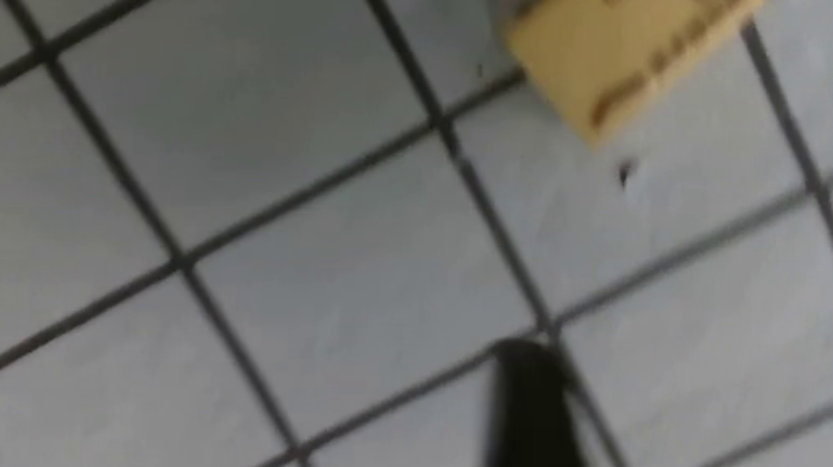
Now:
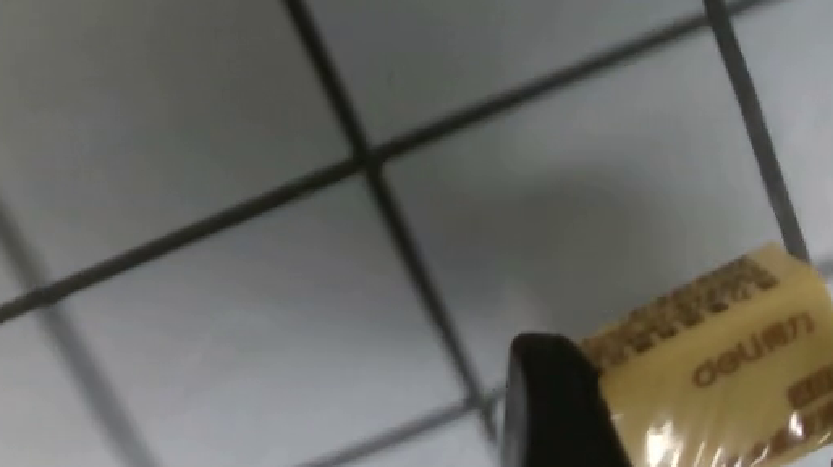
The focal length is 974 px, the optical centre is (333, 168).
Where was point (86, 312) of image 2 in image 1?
[88, 60]
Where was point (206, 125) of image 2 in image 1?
out of view
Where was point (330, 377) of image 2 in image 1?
[309, 98]
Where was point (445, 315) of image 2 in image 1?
[403, 30]
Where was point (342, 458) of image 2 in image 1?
[328, 172]
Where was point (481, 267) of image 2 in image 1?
out of view
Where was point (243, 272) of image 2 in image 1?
[220, 8]
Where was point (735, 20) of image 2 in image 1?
out of view
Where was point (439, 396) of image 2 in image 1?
[406, 106]
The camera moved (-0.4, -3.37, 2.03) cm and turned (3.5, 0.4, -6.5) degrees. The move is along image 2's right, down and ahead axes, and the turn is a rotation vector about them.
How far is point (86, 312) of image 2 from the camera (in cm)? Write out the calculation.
In image 1: (88, 60)
Lens distortion: small
With the camera's turn undone = (88, 60) rotated by (-3.5, -0.4, 6.5) degrees = (93, 92)
Disparity in y = 92 - 312 = -220 px
Pixels from centre = 92 - 168 = -76 px
Depth = (focal length * move down - pixels from centre * move ahead) / disparity = (974 * (-3.37) - (-76) * 2.03) / (-220) = (-3282.38 - (-154.28)) / (-220) = -3128.1 / (-220) = 14.2 cm
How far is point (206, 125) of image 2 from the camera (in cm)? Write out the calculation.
In image 1: out of view, so can't triangulate
Depth: about 13.5 cm
